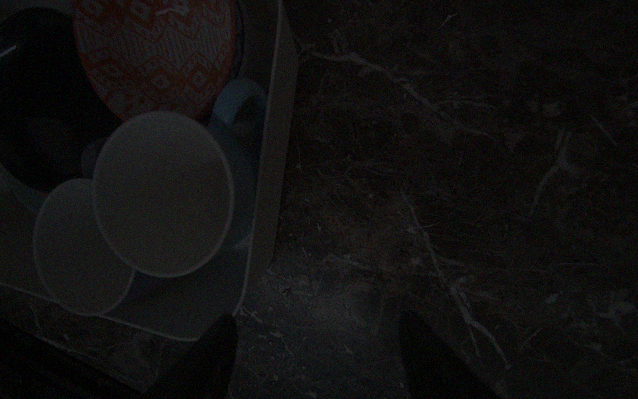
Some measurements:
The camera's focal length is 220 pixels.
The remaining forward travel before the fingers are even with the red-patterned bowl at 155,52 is 15.3 cm.
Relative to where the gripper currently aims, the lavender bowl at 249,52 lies 4.5 cm to the left and 10.2 cm up.
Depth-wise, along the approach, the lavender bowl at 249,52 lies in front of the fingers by 11.6 cm.
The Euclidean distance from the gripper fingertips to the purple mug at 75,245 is 20.4 cm.
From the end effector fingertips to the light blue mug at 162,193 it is 12.9 cm.
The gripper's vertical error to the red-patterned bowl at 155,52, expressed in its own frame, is 10.5 cm up.
